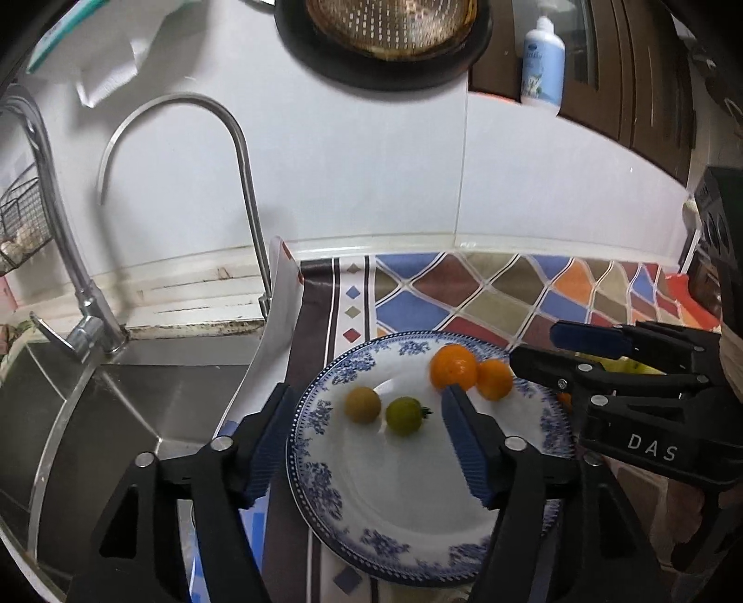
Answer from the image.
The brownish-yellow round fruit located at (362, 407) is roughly 1 inch across.
